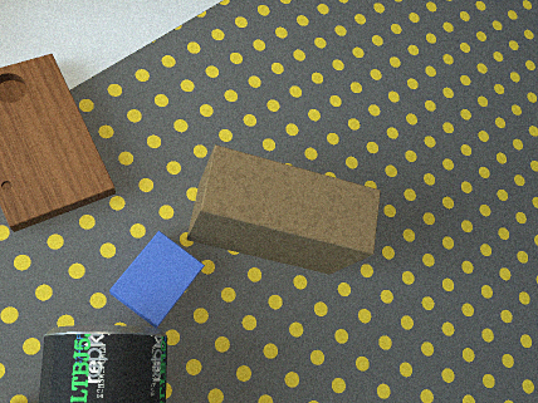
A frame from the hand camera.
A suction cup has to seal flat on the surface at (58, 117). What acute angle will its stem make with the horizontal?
90°
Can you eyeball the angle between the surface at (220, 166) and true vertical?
90°
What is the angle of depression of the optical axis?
65°
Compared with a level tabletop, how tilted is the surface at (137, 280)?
0°
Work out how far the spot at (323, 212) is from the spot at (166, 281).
11.7 centimetres
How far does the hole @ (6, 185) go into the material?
0.3 centimetres
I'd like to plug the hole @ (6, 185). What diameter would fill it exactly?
0.7 centimetres
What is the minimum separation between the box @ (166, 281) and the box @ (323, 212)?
1.1 centimetres
